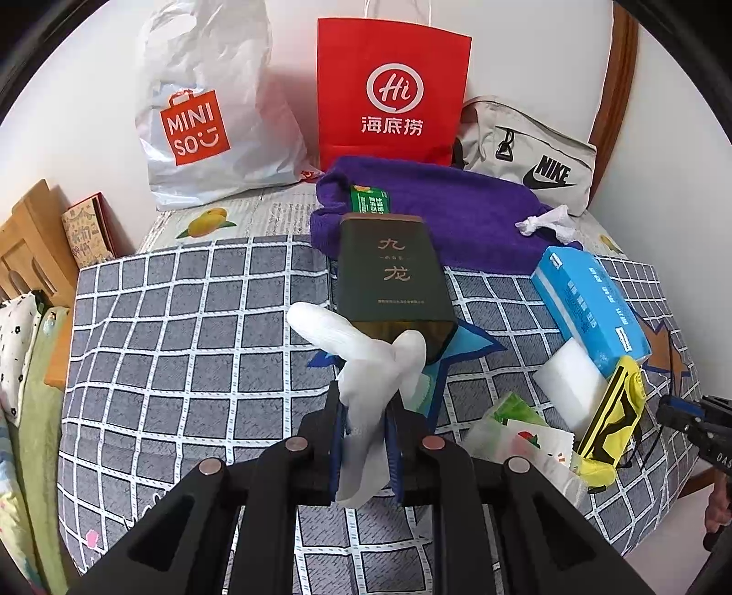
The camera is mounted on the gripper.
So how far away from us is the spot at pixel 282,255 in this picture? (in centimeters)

27.3 cm

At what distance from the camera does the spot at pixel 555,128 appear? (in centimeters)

35.4 cm

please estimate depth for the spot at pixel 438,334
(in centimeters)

18.6 cm

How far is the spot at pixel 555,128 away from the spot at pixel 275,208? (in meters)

0.543 m

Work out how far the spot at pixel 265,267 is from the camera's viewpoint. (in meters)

0.265 m

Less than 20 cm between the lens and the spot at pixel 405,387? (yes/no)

yes

